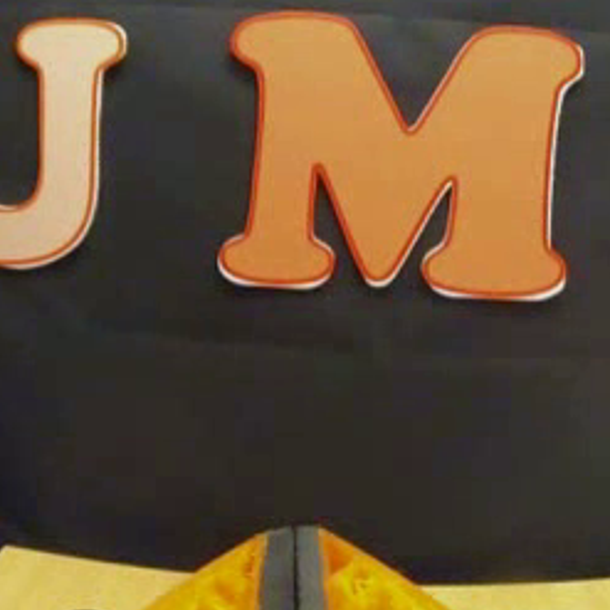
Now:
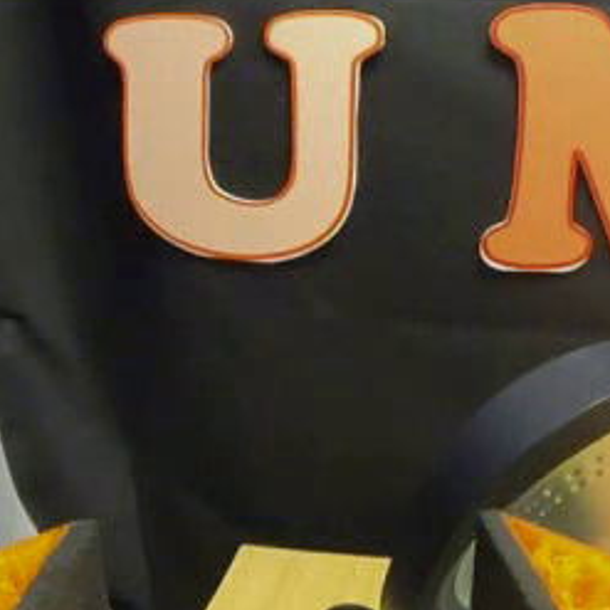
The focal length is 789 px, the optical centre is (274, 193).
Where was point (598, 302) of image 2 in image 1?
[344, 321]
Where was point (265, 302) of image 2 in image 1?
[20, 307]
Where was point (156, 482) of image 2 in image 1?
out of view
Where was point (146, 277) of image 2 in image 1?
out of view
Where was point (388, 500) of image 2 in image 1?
[136, 509]
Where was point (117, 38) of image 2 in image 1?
out of view
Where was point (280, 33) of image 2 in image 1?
[31, 41]
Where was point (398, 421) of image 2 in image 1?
[146, 431]
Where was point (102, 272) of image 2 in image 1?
out of view
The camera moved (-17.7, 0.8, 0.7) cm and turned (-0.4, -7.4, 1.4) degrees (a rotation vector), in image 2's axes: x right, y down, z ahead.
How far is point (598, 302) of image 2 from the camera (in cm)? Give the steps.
Match in image 1: (344, 321)
Lens distortion: too large to triangulate
Estimated depth: about 81.9 cm
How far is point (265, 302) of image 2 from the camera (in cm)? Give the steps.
Match in image 1: (20, 307)
Lens distortion: too large to triangulate
Estimated depth: about 93.3 cm
